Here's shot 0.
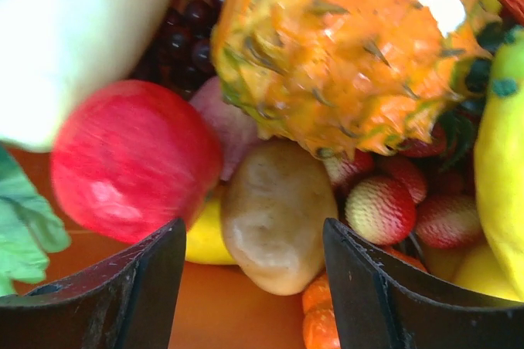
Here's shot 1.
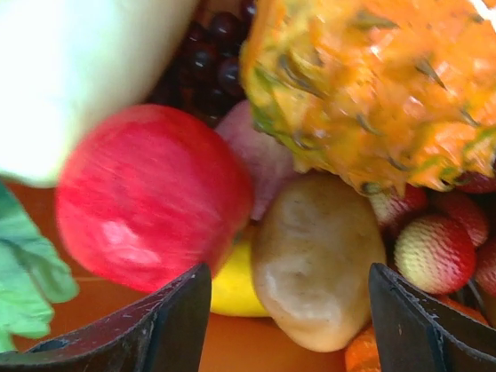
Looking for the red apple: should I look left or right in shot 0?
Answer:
left
